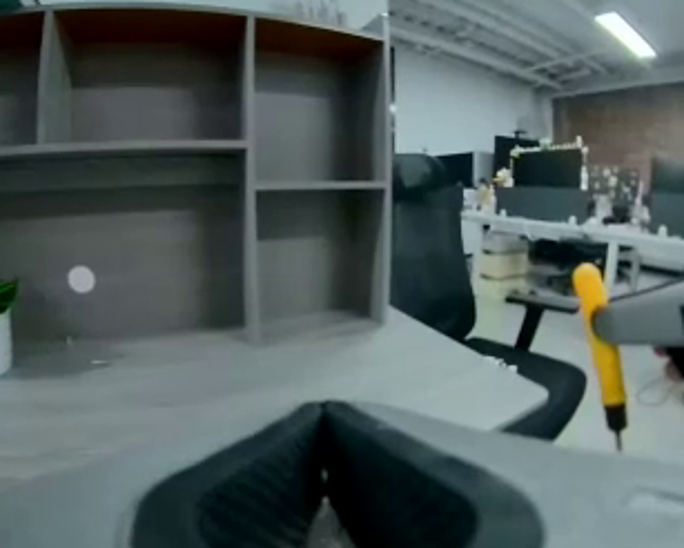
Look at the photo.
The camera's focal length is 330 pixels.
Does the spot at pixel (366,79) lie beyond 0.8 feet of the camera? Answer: yes
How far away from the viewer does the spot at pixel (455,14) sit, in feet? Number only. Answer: 9.1
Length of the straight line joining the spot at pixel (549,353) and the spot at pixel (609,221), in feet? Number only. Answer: 3.0
